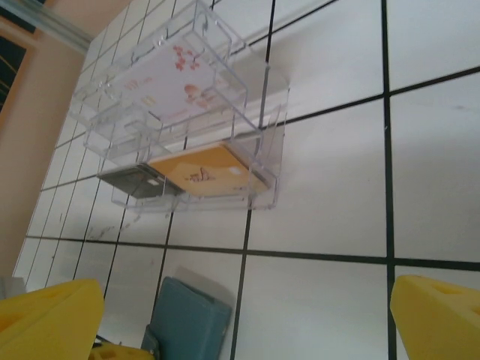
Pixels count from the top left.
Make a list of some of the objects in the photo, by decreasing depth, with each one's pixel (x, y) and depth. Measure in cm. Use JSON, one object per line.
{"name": "dark gray card", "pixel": [139, 181], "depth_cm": 28.3}
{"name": "teal box", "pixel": [187, 322], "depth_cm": 20.7}
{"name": "white card", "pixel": [172, 83], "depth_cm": 20.5}

